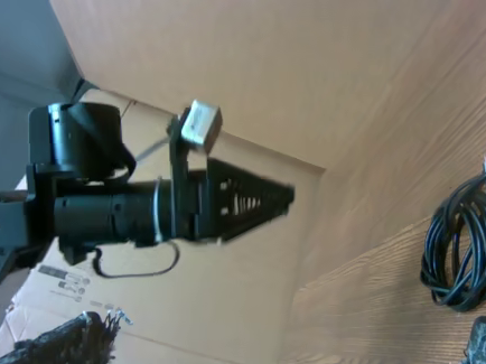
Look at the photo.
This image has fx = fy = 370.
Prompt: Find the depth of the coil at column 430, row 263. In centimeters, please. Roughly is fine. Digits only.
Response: 36

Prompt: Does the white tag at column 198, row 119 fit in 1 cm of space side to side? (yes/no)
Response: No

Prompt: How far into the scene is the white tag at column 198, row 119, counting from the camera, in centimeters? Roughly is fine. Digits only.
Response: 33

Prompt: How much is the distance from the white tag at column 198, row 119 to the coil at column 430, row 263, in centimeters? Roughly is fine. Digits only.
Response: 27

